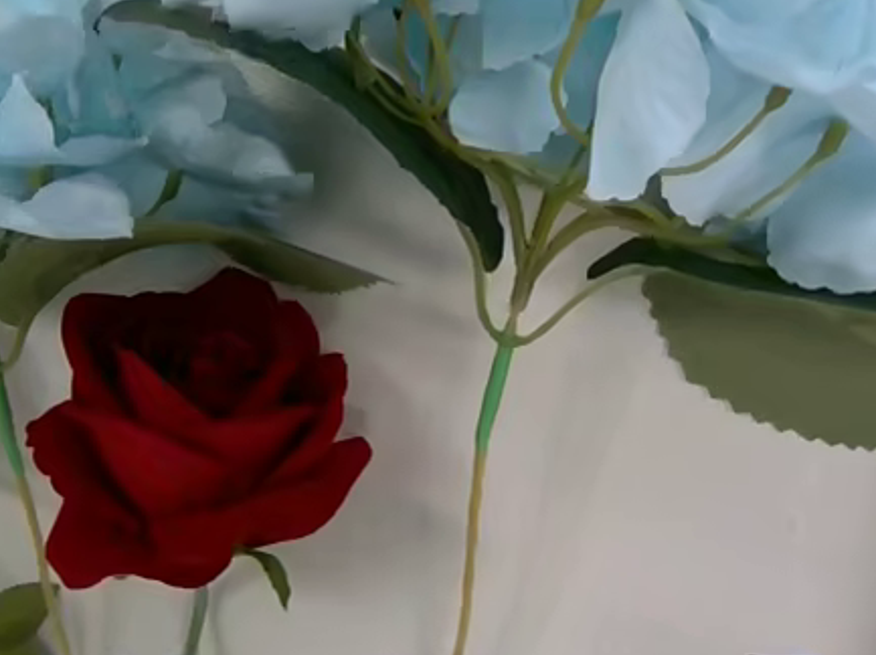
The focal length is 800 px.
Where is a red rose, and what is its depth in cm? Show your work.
Position in the image: (174, 439)
Opposite edges: (34, 459), (343, 404)
Apparent size = sqrt((343 - 34)^2 + (459 - 404)^2) = 314 px
Physical size ≈ 8.2 cm
Distance from the camera = focal length * physical size / apparent size = 800 * 8.2 / 314 = 20.9 cm
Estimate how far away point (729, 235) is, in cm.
17.0
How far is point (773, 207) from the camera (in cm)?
15.7
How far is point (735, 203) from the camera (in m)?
0.16
